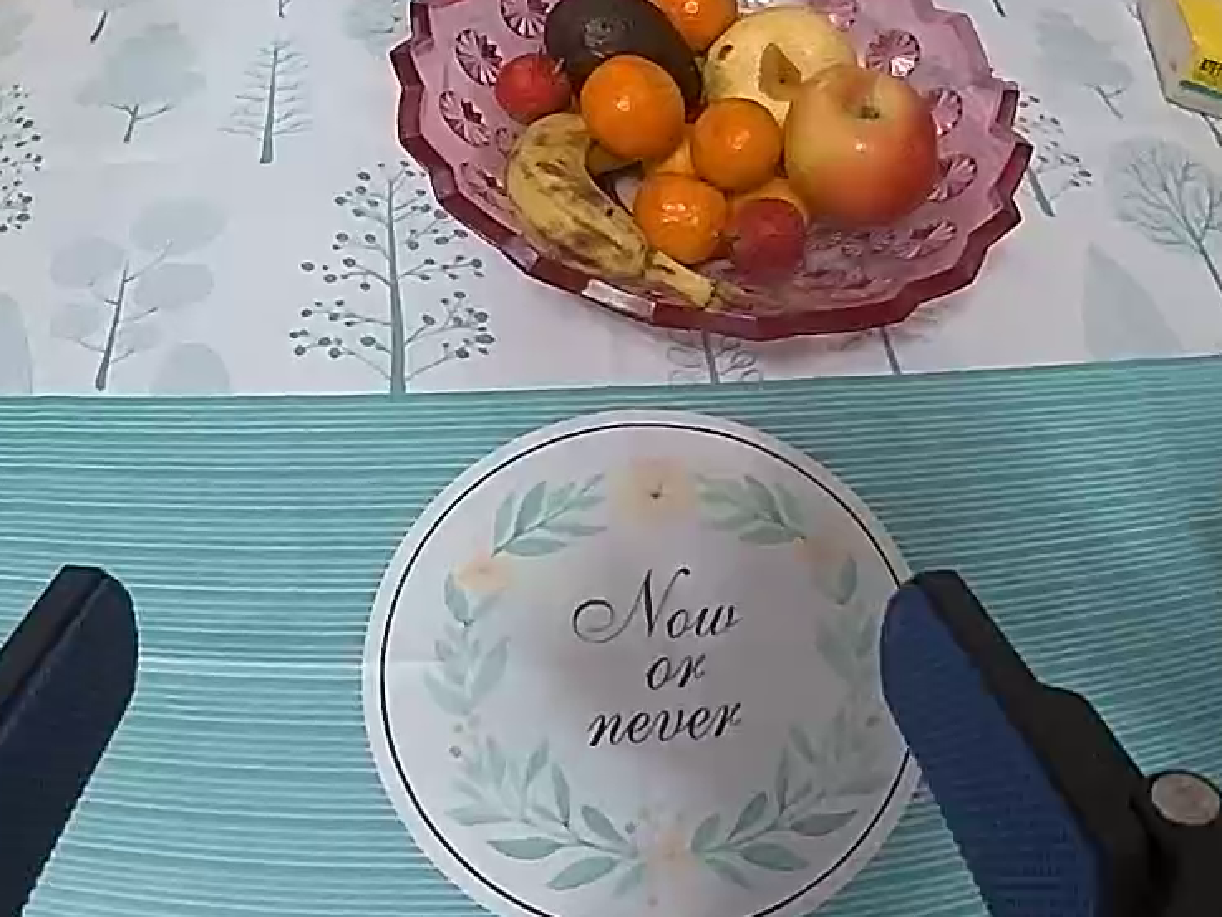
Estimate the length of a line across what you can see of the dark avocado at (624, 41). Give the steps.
True size ≈ 7.4 cm
Endpoints: (542, 27), (697, 54)
Size in pixels = sqrt((697 - 542)^2 + (54 - 27)^2) = 157 px
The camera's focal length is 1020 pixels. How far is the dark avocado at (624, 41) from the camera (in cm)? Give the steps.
Distance = focal length * true size / size in pixels = 1020 * 7.4 / 157 = 48.1 cm
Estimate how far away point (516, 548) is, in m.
0.37
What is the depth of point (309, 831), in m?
0.31
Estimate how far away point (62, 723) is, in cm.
9.2
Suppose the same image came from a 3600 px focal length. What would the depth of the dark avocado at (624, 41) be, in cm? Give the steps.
Distance = focal length * true size / size in pixels = 3600 * 7.4 / 157 = 169.7 cm
